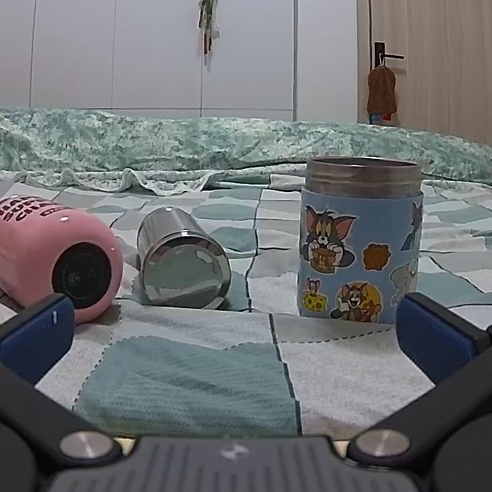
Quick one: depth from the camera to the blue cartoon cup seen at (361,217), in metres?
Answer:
0.289 m
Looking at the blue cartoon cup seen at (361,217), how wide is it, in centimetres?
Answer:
7.6 cm
